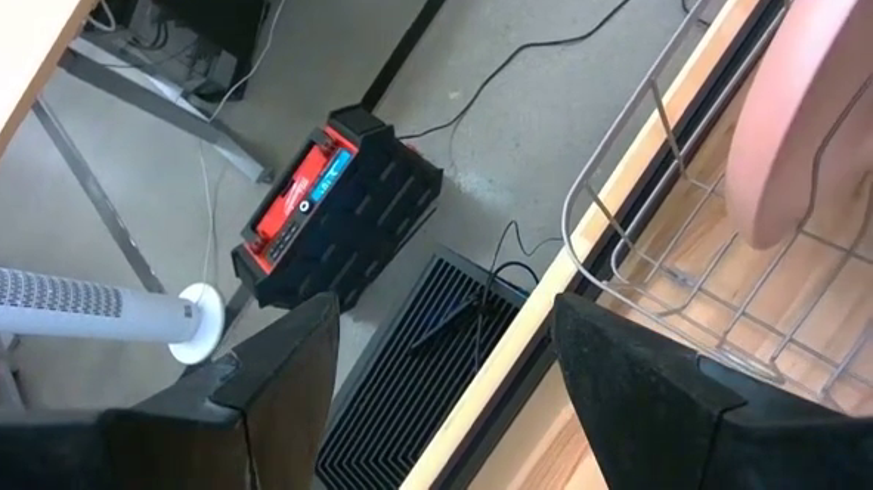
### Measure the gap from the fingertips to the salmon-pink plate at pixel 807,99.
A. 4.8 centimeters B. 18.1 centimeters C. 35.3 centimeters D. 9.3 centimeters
B

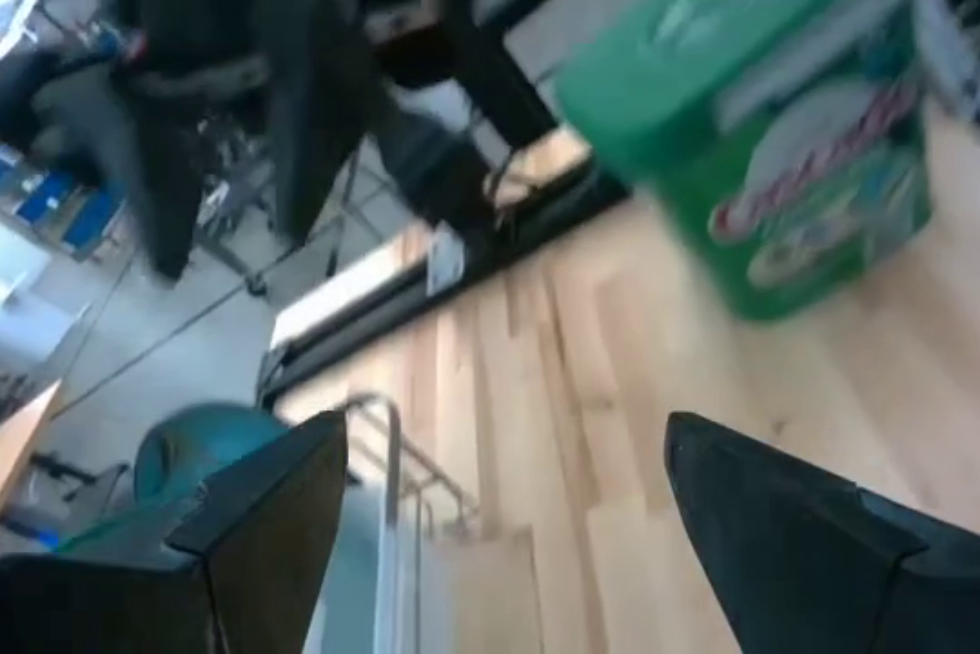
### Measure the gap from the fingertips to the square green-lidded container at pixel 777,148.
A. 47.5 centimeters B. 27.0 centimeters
B

